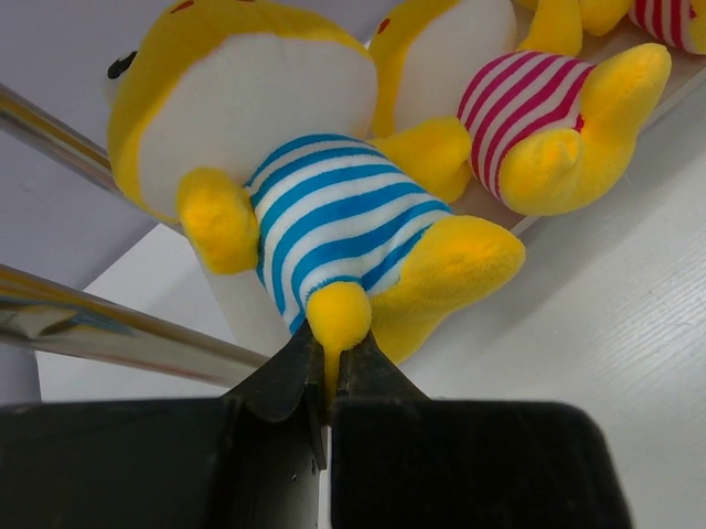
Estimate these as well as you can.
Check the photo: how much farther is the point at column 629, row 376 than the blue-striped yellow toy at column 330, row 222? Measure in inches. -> Approx. 5.5 inches.
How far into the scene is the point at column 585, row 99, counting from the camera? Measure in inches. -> Approx. 8.2 inches.
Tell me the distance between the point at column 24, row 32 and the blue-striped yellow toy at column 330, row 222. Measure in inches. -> Approx. 14.8 inches.
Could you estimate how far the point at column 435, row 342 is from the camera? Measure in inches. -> Approx. 13.0 inches.
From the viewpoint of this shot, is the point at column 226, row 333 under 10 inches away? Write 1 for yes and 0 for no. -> 0
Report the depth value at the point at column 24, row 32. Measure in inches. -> Approx. 13.5 inches.
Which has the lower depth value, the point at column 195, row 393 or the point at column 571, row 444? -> The point at column 571, row 444.
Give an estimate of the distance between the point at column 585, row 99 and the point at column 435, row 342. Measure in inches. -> Approx. 7.5 inches.
